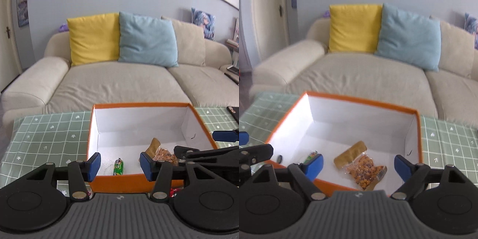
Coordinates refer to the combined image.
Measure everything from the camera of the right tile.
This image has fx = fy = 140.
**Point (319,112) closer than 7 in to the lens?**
No

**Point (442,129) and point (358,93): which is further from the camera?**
Point (358,93)

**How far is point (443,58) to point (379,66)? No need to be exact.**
20 in

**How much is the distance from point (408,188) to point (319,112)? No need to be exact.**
14 in

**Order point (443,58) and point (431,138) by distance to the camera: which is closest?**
Point (431,138)

